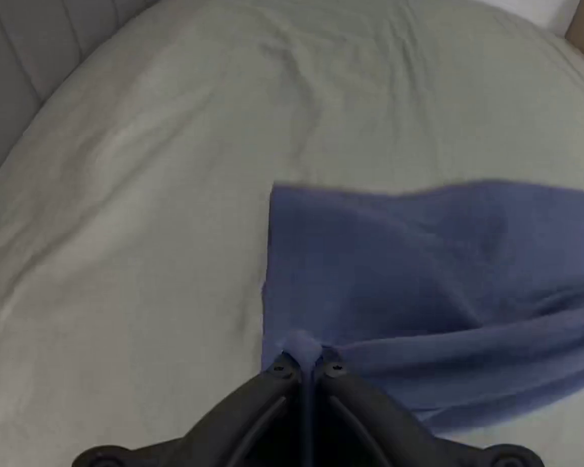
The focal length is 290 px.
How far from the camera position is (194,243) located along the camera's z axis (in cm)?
18.7

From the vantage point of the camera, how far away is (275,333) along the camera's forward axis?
0.15 m

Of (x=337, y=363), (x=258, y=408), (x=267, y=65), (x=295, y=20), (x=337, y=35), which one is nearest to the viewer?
(x=258, y=408)

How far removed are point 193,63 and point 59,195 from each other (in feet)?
0.75

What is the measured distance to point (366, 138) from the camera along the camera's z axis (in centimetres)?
23.1

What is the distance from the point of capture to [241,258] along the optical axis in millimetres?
180

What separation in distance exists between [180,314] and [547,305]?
249mm

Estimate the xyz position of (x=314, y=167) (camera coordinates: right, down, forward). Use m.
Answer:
(0.017, -0.050, 0.215)

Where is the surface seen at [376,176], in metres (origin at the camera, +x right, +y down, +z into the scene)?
(0.064, -0.044, 0.210)

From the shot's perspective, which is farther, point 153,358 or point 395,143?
point 395,143

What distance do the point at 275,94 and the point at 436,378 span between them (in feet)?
0.90

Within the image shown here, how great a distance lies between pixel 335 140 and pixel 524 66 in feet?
1.51

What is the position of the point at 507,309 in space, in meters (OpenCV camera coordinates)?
(0.141, 0.050, 0.149)

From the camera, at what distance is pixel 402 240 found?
17.4cm

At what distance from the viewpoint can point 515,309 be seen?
5.83 inches

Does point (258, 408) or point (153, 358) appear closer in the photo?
point (258, 408)

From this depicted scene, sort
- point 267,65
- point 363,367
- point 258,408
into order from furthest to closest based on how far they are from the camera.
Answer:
1. point 267,65
2. point 363,367
3. point 258,408

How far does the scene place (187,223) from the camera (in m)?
0.20

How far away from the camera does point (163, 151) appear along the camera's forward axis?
9.18 inches

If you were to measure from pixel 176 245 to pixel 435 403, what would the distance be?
18.7 centimetres

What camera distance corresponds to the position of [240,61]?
307mm

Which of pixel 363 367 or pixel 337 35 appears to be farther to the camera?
pixel 337 35

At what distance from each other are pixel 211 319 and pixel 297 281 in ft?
0.18
